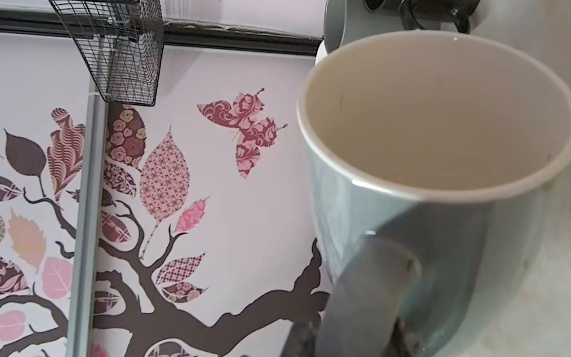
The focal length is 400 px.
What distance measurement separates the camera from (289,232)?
0.856 meters

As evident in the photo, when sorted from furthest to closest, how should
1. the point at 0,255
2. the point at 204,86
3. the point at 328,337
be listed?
the point at 204,86 → the point at 0,255 → the point at 328,337

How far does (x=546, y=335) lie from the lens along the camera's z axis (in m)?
0.292

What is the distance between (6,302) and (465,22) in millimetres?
804

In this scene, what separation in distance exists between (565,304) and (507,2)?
0.227 metres

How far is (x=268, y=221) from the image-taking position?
0.852 m

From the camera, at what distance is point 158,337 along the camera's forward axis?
79.1cm

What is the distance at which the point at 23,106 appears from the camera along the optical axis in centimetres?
79.5

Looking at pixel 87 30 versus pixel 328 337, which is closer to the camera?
pixel 328 337

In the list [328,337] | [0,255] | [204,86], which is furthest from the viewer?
[204,86]

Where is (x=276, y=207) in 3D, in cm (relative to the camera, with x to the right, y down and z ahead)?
(-1.2, 4.9, 85.8)

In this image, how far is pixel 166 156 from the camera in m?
0.833

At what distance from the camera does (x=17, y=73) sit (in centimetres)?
80.0

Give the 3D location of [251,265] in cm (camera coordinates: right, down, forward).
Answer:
(-6.0, 15.3, 83.5)

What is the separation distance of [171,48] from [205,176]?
0.268m

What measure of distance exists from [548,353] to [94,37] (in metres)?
0.830

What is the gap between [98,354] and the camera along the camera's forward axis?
772 mm

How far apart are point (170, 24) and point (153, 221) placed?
14.73 inches

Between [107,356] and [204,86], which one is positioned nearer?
[107,356]

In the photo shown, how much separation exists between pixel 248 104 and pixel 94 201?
329mm

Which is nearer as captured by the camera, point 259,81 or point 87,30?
point 87,30

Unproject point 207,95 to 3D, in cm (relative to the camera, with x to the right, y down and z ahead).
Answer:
(-16.1, -17.2, 86.2)

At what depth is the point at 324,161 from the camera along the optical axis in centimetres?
10.2
